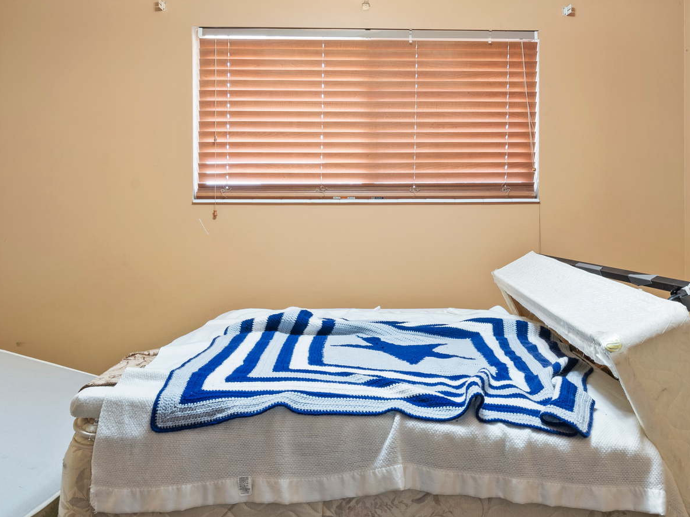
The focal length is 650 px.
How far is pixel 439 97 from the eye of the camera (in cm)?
332

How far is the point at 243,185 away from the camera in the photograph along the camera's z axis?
3341 millimetres

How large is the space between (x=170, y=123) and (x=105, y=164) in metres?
0.38

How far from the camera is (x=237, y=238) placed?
10.9ft

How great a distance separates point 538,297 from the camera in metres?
2.16

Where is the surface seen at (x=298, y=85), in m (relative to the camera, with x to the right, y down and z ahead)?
(-0.24, -0.89, 3.29)

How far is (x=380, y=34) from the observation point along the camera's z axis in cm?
326

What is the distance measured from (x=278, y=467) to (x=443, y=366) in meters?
0.73

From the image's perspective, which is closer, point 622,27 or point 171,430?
point 171,430

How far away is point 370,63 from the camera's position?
3291 mm

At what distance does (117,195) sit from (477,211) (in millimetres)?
1822

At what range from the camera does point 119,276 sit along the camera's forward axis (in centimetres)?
332

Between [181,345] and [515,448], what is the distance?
122 cm

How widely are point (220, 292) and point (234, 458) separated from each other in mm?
1794

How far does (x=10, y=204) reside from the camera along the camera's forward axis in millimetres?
3275

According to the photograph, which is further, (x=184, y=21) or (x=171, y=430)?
(x=184, y=21)

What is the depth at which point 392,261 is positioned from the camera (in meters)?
3.35

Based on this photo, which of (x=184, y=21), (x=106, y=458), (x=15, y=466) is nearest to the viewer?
(x=106, y=458)

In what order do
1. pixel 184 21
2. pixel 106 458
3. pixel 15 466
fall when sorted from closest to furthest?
pixel 106 458 < pixel 15 466 < pixel 184 21

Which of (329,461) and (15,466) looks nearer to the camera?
(329,461)

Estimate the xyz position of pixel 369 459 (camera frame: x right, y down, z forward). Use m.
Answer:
(0.06, 0.48, 1.60)

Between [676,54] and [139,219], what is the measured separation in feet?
9.51

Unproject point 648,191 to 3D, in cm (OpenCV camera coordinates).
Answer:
(160, -35, 335)
